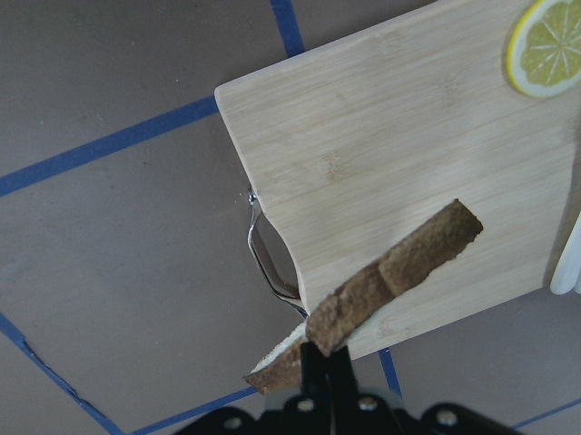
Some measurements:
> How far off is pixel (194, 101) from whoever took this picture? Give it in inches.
8.9 inches
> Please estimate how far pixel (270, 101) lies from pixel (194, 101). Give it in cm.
4.2 centimetres
